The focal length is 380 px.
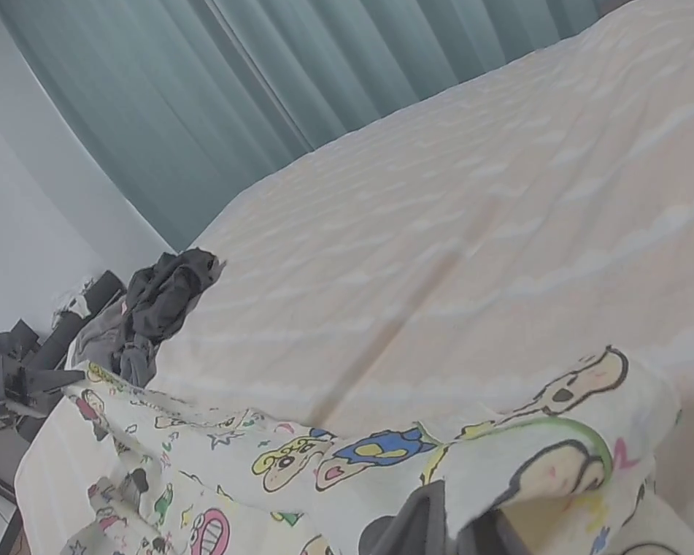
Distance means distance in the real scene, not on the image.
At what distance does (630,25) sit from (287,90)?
5.000 feet

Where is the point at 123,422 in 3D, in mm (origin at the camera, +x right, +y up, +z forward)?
(-195, -119, 299)

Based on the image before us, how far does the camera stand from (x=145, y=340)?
74.9 centimetres

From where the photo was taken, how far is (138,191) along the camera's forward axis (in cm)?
251.8

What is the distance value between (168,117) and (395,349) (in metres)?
2.156

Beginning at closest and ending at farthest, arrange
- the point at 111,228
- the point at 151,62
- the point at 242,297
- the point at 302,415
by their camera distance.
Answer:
the point at 302,415 < the point at 242,297 < the point at 151,62 < the point at 111,228

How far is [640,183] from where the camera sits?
0.625 ft

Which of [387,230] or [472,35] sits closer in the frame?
[387,230]

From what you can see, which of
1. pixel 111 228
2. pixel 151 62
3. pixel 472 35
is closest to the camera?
pixel 472 35

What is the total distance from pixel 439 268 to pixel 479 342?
0.110m

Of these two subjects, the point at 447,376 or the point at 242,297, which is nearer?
the point at 447,376

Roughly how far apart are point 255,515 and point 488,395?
0.637 feet

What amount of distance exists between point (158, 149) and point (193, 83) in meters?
0.555

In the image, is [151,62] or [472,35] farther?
[151,62]

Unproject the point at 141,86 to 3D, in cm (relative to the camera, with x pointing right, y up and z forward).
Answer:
(-115.0, 100.6, 187.0)

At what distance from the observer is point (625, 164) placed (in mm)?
211

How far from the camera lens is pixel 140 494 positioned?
0.348 metres

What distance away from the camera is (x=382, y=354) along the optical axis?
0.303m

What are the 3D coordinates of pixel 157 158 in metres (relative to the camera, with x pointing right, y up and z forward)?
(-1.163, 0.707, 2.206)

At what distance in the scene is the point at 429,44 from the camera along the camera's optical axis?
4.149ft

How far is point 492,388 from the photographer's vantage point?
20.5 centimetres

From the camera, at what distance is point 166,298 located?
784mm

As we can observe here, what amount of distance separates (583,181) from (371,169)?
1.869ft
